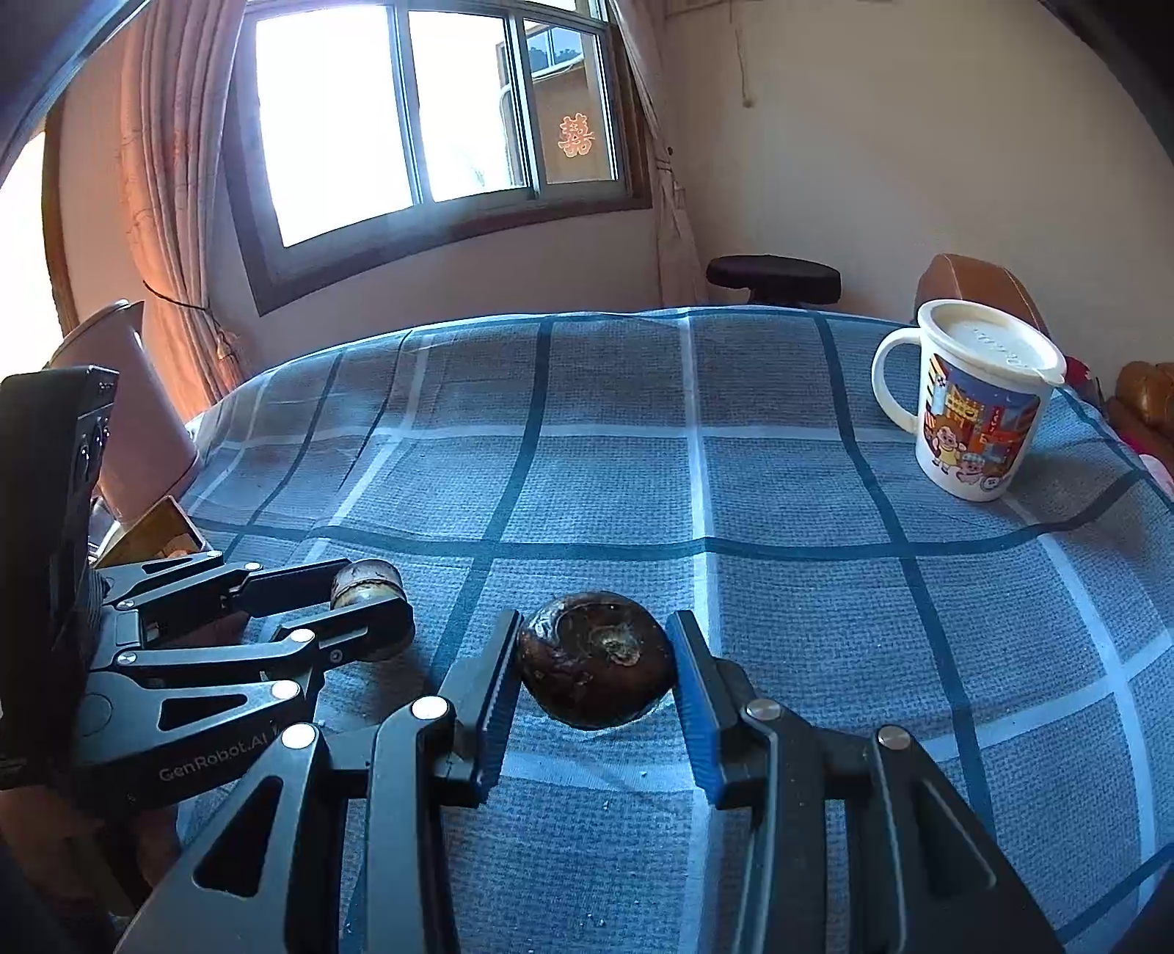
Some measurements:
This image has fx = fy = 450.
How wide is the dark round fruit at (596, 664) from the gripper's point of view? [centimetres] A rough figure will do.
4 cm
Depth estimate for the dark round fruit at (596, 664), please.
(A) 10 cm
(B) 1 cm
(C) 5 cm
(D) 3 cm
(A)
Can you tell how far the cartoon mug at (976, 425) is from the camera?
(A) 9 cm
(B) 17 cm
(B)
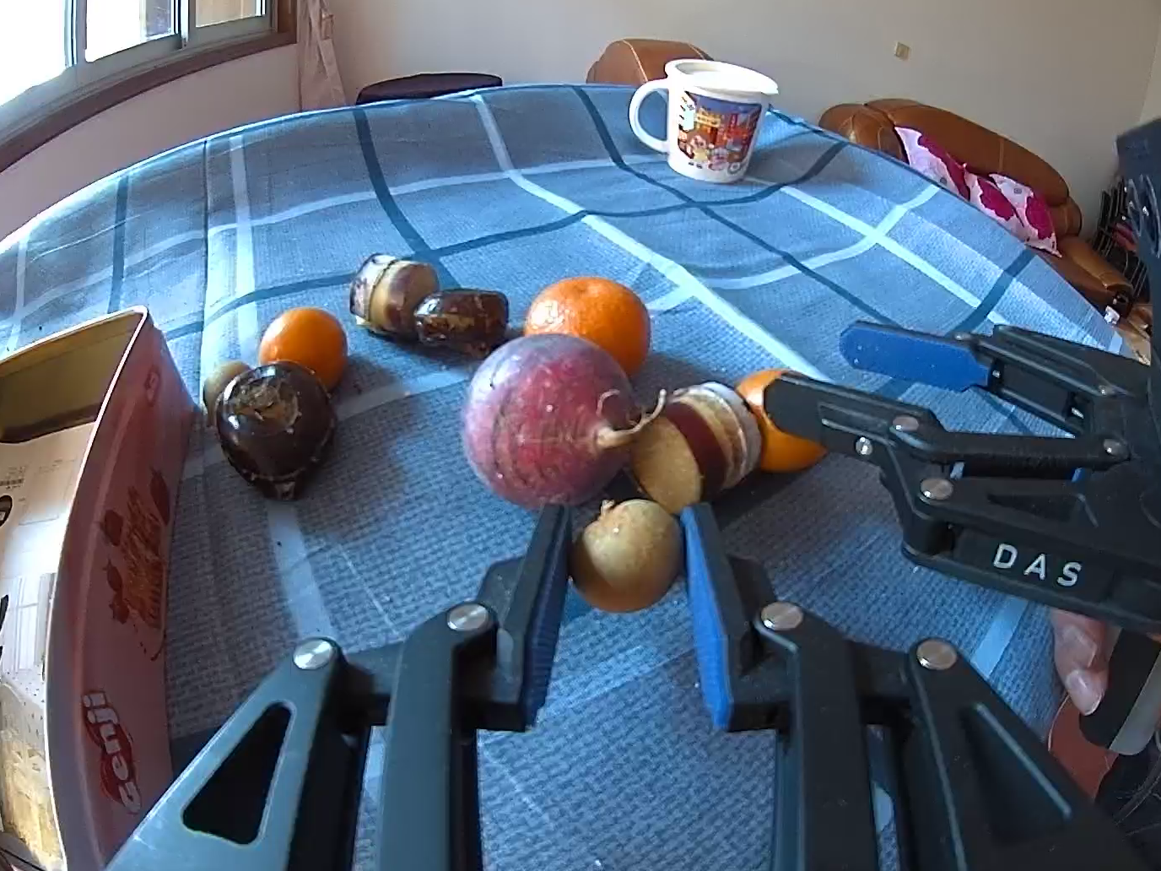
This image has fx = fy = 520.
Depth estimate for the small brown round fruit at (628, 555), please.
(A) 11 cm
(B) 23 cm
(A)
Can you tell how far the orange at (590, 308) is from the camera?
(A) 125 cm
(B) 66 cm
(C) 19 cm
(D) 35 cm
(C)
